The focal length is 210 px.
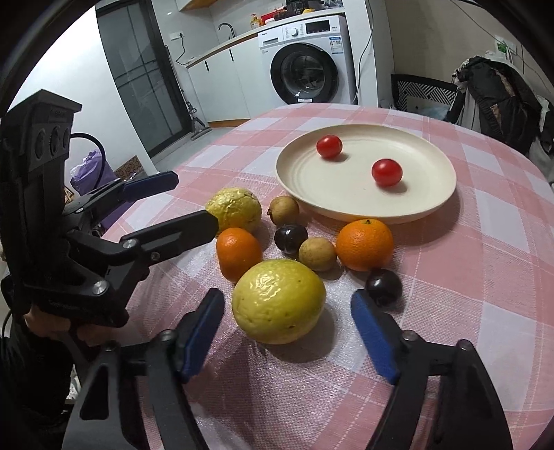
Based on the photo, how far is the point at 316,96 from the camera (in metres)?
1.035

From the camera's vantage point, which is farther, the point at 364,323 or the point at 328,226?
the point at 328,226

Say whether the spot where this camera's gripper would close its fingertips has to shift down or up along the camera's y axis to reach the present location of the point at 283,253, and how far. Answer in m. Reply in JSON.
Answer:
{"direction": "up", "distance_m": 0.026}

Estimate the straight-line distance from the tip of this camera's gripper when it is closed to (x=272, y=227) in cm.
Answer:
8.0

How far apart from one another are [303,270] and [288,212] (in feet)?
0.241

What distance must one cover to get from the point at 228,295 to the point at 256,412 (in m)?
0.088

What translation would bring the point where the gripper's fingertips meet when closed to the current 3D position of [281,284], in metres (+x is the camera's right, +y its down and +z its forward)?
(-0.004, -0.016, -0.030)

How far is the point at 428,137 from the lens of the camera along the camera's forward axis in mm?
260

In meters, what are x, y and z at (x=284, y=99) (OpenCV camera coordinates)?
(-0.018, -0.924, 1.175)

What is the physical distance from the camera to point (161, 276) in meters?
0.180

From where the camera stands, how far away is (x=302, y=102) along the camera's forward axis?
1.113 m

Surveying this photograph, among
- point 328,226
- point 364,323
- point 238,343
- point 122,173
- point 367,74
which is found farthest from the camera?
point 122,173

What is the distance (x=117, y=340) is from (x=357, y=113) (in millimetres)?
527

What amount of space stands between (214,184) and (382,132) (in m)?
0.240

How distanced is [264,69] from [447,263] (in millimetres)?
1571

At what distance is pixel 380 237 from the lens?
0.397ft

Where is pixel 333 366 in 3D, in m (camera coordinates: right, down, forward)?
(0.027, 0.073, 0.106)

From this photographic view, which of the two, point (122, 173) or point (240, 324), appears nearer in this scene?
point (240, 324)

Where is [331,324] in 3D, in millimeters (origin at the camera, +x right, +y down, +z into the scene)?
(28, 53, 124)

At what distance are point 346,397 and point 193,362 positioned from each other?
85 millimetres

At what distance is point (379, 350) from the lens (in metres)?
0.073

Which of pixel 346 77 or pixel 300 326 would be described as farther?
pixel 346 77

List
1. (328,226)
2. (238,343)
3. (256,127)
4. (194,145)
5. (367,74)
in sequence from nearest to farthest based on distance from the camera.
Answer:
(238,343) < (328,226) < (256,127) < (367,74) < (194,145)

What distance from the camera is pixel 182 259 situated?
0.619 ft

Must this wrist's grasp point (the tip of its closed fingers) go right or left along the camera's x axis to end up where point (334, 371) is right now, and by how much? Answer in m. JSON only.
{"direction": "right", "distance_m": 0.027}

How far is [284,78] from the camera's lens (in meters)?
1.065

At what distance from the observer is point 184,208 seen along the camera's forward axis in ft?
0.815
